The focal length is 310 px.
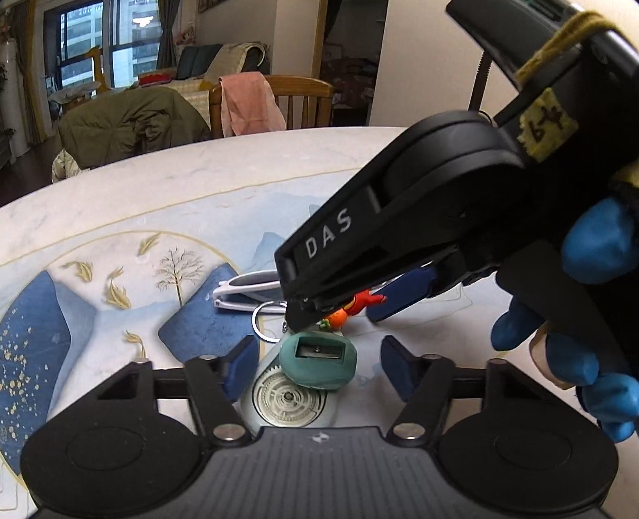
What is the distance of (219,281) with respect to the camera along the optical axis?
226 mm

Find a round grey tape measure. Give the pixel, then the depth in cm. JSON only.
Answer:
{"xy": [288, 400], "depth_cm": 14.5}

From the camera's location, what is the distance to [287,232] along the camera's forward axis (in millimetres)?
279

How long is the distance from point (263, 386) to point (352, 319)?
8.3 centimetres

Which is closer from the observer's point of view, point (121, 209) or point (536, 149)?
point (536, 149)

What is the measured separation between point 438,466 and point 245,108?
106.6 cm

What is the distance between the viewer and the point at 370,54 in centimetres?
357.6

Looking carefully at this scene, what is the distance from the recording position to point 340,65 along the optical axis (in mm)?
3436

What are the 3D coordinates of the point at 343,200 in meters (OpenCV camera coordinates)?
(0.007, -0.016, 0.083)

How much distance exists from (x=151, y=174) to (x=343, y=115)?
10.757ft

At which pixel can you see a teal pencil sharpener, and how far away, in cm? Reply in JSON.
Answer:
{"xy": [318, 360], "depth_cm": 14.4}

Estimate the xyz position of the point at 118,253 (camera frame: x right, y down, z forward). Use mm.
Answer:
(-183, -7, 236)

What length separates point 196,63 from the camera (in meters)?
2.502

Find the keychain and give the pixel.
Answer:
(358, 304)

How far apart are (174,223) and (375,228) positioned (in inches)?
10.04

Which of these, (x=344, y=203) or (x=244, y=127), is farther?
(x=244, y=127)

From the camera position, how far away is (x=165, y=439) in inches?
2.02

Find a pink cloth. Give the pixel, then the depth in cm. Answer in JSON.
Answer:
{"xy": [249, 102], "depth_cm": 91.8}

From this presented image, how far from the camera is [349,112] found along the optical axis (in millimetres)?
3265

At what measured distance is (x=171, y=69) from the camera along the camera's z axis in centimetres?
325.6

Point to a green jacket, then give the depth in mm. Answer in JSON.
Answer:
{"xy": [131, 118], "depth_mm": 840}

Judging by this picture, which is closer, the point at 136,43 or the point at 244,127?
the point at 244,127
